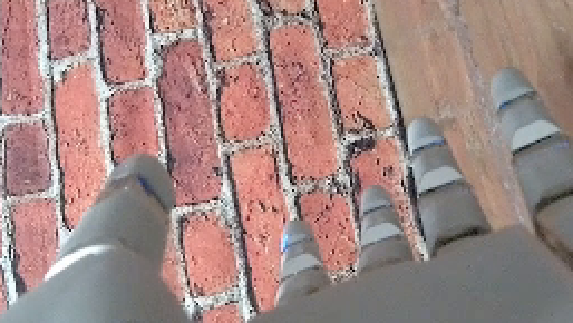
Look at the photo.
Checking: how far is pixel (346, 25) from my camera right now (centimetres)? Leave out the unit.
59.5
If I'm looking through this camera, how far away is pixel (215, 288) (centimetres)? Leave out the unit.
57.0
How far off is pixel (76, 76) from pixel (380, 63) (centimetres)? Leave out the unit.
37.7
distance from camera to pixel (224, 279) (centimetres)? Leave out the unit.
56.9
What is the depth value of pixel (76, 76) (centimetres)? Leave out the unit.
63.3
Camera-to-pixel (183, 299) range (centimetres)? Leave out the unit.
57.4
Farther one, pixel (380, 63) or pixel (536, 3)?
pixel (380, 63)
Distance, pixel (215, 288) to pixel (224, 279) (centimetres)? Leave out the unit.
1.4
